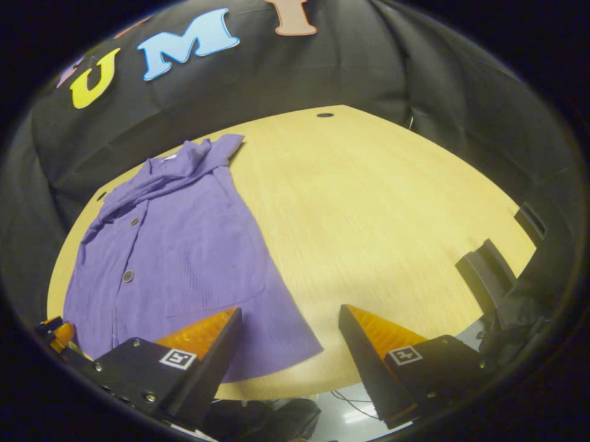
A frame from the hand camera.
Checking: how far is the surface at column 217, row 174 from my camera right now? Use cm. Depth: 30.2 centimetres.
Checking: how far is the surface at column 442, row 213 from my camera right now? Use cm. Depth: 19.1 centimetres.
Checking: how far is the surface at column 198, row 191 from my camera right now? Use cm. Depth: 28.3 centimetres.
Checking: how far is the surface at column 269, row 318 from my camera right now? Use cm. Depth: 13.8 centimetres.
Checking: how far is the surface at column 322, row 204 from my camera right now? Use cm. Depth: 23.1 centimetres.
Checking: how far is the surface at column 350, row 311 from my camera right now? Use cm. Depth: 12.1 centimetres.
